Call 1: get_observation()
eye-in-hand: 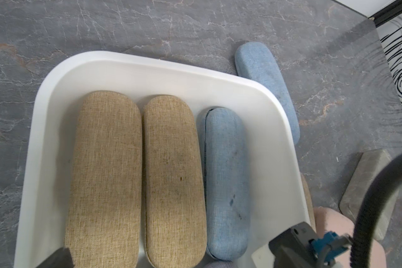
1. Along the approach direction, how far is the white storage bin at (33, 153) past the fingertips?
2.1 inches
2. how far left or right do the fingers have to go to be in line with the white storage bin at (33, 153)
3.6 inches left
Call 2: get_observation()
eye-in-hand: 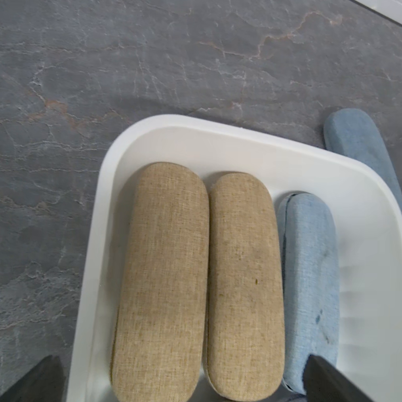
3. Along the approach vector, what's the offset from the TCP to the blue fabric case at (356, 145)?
9.0 inches
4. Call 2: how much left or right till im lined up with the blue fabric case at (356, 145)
7.4 inches right
